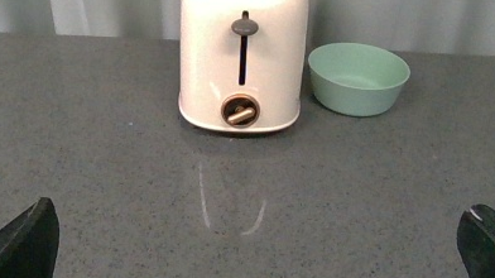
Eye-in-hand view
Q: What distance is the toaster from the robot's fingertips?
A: 14.7 in
